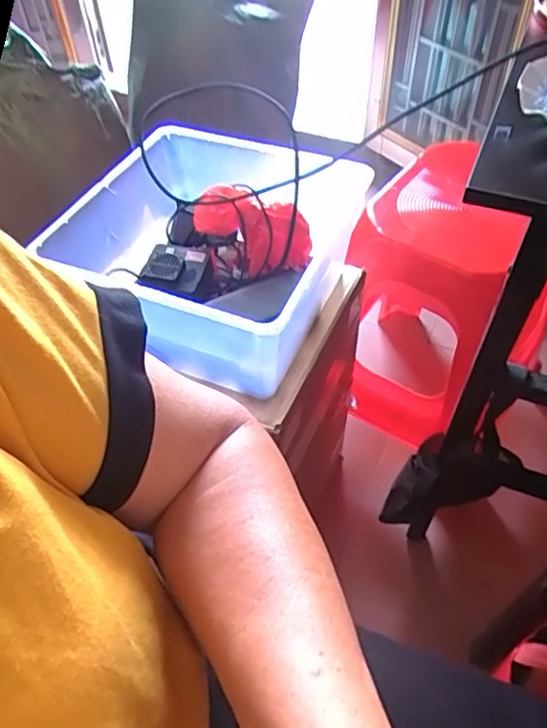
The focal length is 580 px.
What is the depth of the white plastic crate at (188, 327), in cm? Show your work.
Edges: (30, 242), (283, 380)
Actual size ≈ 35.5 cm
Size in pixels = √((283 − 30)² + (380 − 242)²) = 288 px
Depth = focal length × actual size / size in pixels = 580 × 35.5 / 288 = 71.5 cm
